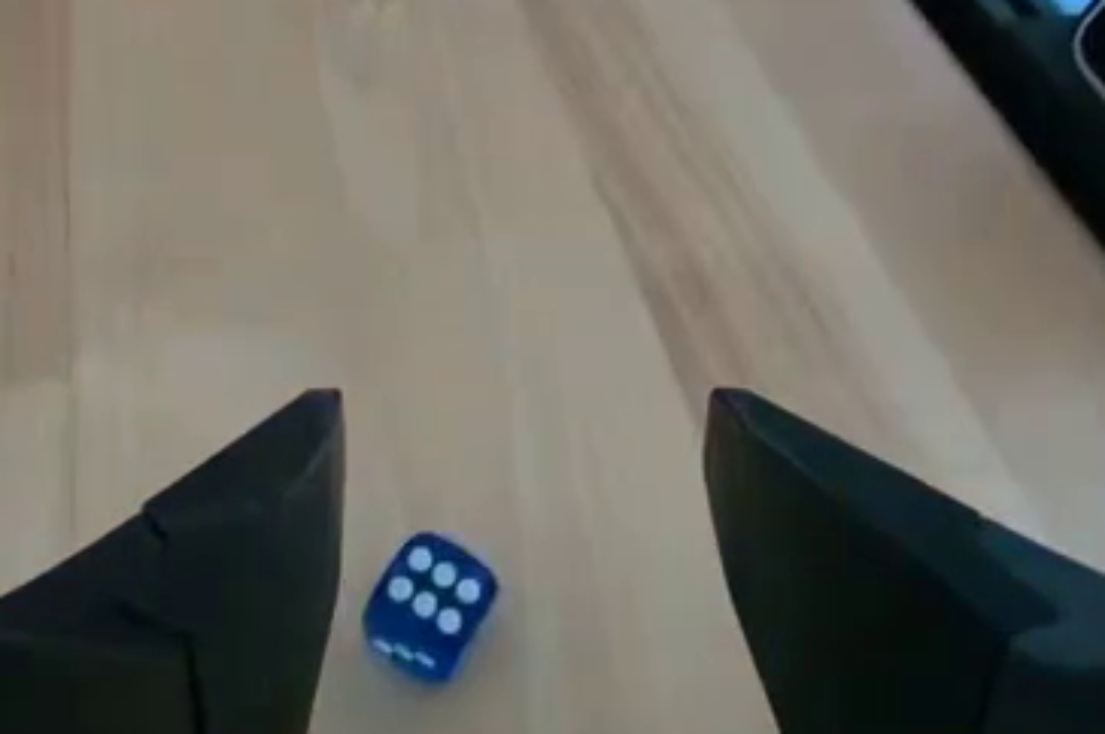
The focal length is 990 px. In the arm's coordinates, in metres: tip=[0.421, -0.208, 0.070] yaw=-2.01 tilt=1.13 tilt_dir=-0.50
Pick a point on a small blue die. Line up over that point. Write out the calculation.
Small blue die: at (432, 599)
Spot straight below the gripper: (473, 558)
Offset right in the picture ≈ -0.005 m
Offset up in the picture ≈ -0.006 m
Picture right, in the arm's axes = (cos(yaw), sin(yaw)) = (cos(-2.01), sin(-2.01)) = (-0.425, -0.905)
Picture up, in the arm's axes = (-sin(yaw), cos(yaw)) = (0.905, -0.425)
Move = offset right × picture right + offset up × picture up = -0.005 × (-0.425, -0.905) + (-0.006) × (0.905, -0.425) = (-0.003, 0.007) m
Target = tip + move = (0.421, -0.208) + (-0.003, 0.007) = (0.418, -0.201) m
Distance to move = √((-0.003)² + 0.007²) = 0.008 m
Lined up already (within 0.02 m)? 0.008 < 0.02, so yes
